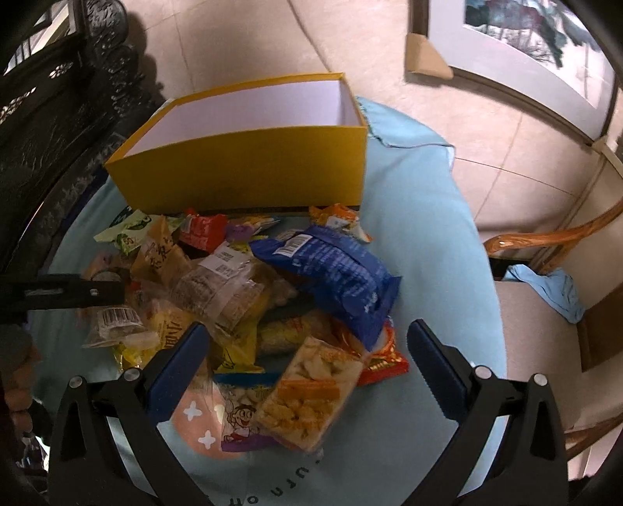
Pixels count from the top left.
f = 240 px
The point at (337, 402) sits 13.2 cm from the camera.
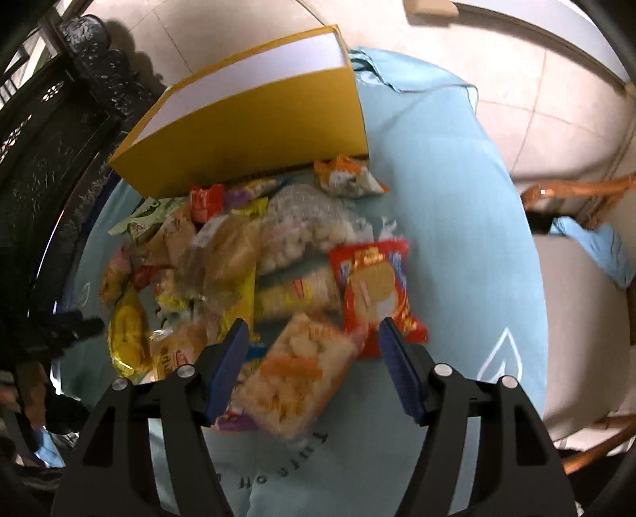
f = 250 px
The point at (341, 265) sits 18.5 cm from the camera.
